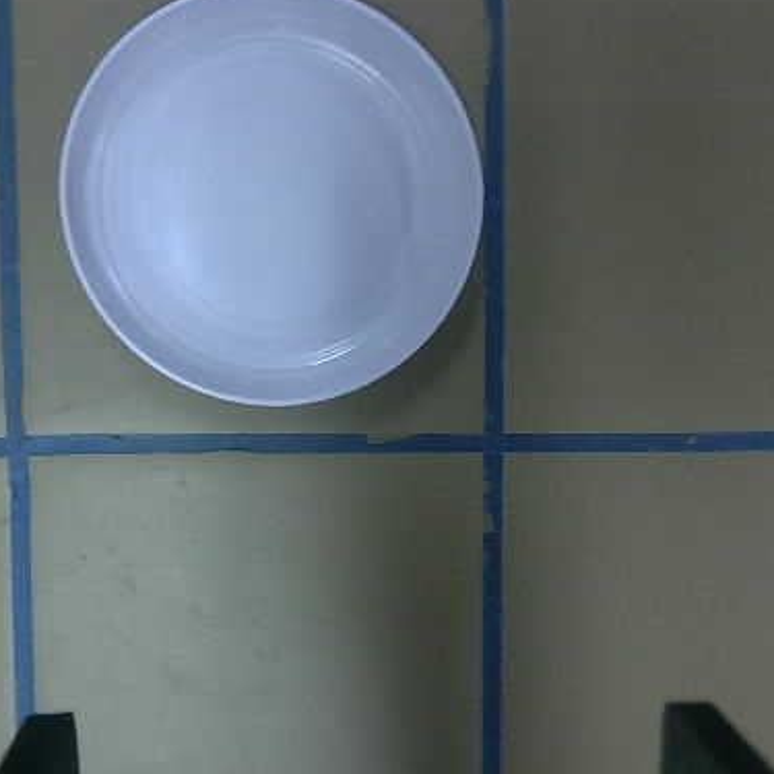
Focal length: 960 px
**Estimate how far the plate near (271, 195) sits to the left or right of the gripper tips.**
Left: 25 millimeters

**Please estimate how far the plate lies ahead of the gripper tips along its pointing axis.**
~330 millimeters

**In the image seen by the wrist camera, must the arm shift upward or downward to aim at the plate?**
Up

